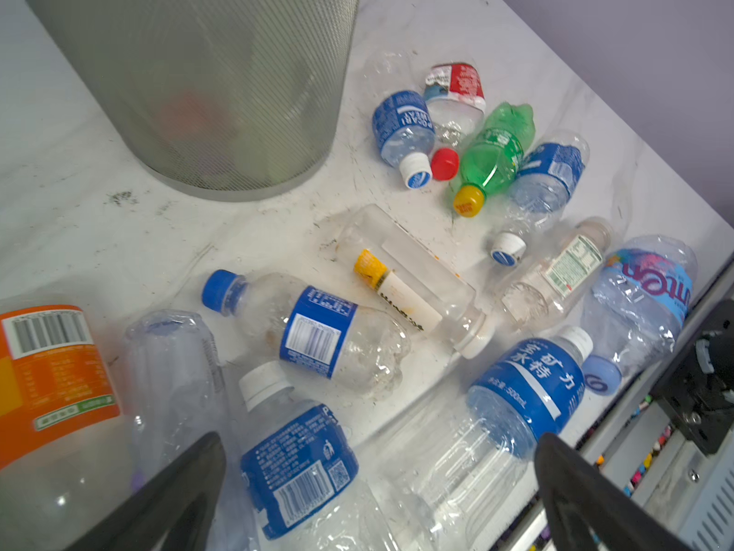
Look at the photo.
> my fingertips and the white-capped blue-labelled bottle at pixel (296, 462), less than 8 inches apart?
yep
